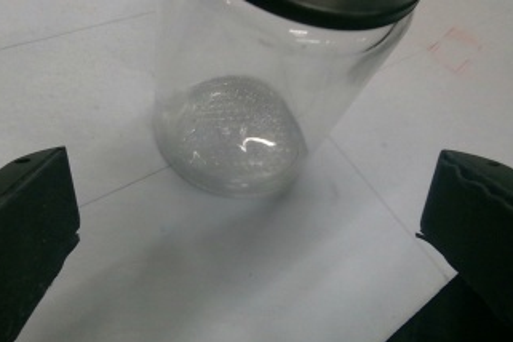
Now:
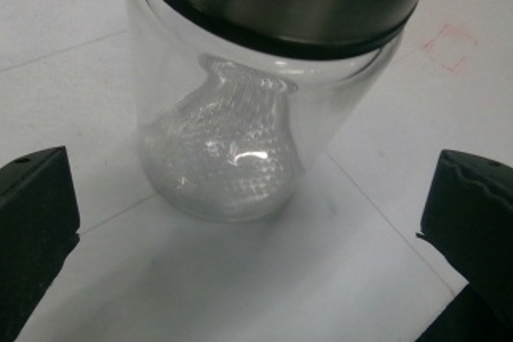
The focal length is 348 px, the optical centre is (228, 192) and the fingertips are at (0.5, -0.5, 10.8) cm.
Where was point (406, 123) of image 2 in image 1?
[409, 118]
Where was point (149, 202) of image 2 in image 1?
[161, 174]
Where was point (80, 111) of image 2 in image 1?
[98, 85]
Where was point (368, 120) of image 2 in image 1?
[372, 112]
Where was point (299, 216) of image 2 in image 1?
[304, 196]
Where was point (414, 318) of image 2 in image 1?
[409, 299]
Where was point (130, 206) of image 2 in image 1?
[143, 177]
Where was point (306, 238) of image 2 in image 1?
[309, 217]
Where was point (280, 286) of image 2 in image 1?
[282, 261]
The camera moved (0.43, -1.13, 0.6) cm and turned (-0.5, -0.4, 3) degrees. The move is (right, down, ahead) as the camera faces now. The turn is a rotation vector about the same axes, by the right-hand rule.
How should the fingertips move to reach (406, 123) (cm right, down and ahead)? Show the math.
In image 1: (409, 118)
Lens distortion: small
Without the rotation = (409, 118) rotated by (0.5, 0.4, -3) degrees = (408, 105)
Parallax in y = 105 - 123 = -18 px
Pixels from centre = 105 - 192 = -87 px
Depth = (focal length × move down - pixels from centre × move ahead) / parallax = (348 × (-1.13) - (-87) × 0.6) / (-18) = (-393.24 - (-52.2)) / (-18) = -341.04 / (-18) = 18.9 cm
Right of the camera = (x - centre x) × depth / focal length = (406 - 228) × 18.9 / 348 = 9.7 cm
Down from the camera = (y - centre y) × depth / focal length = (123 - 192) × 18.9 / 348 = -3.7 cm
Offset = (right, down, depth) - fingertips = (9.7, -3.7, 18.9) - (0.5, -0.5, 10.8) = (9.2, -3.2, 8.1) cm
Between the fingers? no
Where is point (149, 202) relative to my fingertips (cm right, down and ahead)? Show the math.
In image 1: (161, 174)
Lens distortion: small
Without the rotation = (161, 174) rotated by (0.5, 0.4, -3) degrees = (163, 174)
Parallax in y = 174 - 202 = -28 px
Pixels from centre = 174 - 192 = -18 px
Depth = (focal length × move down - pixels from centre × move ahead) / parallax = (348 × (-1.13) - (-18) × 0.6) / (-28) = (-393.24 - (-10.8)) / (-28) = -382.44 / (-28) = 13.7 cm
Right of the camera = (x - centre x) × depth / focal length = (149 - 228) × 13.7 / 348 = -3.1 cm
Down from the camera = (y - centre y) × depth / focal length = (202 - 192) × 13.7 / 348 = 0.4 cm
Offset = (right, down, depth) - fingertips = (-3.1, 0.4, 13.7) - (0.5, -0.5, 10.8) = (-3.6, 0.9, 2.9) cm
Between the fingers? no
